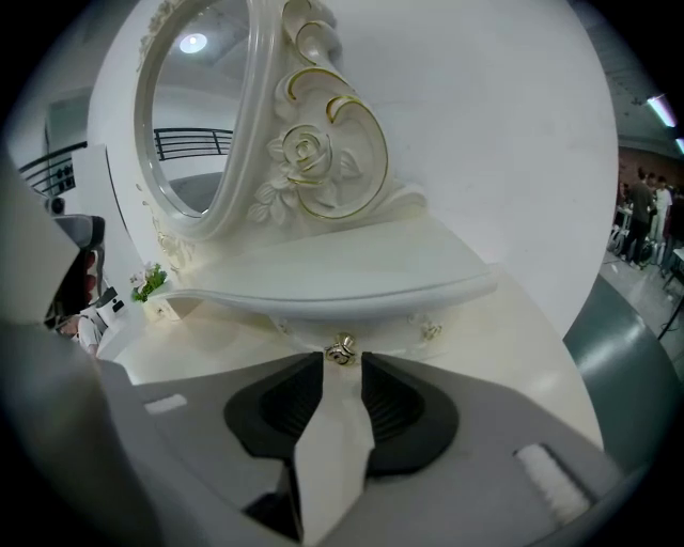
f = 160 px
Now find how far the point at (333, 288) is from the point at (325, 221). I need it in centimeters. approx 13.2 cm
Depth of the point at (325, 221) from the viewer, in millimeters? It's roughly 202 mm from the lens.
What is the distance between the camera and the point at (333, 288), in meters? Its depth is about 0.094 m.
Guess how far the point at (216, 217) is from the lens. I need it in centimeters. The depth is 22.8 cm.
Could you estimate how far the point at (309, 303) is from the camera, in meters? Close to 0.091 m.
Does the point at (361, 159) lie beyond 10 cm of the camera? Yes.
